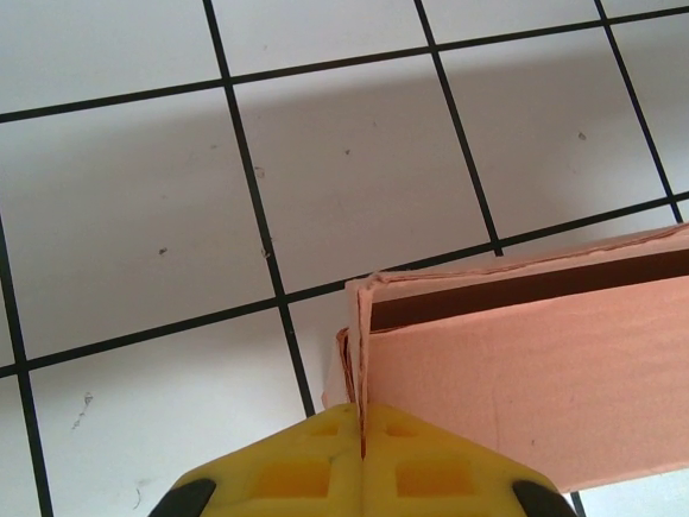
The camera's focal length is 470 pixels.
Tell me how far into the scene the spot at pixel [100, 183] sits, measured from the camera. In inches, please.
8 in.

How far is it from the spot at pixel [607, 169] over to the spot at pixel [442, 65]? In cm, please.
10 cm.

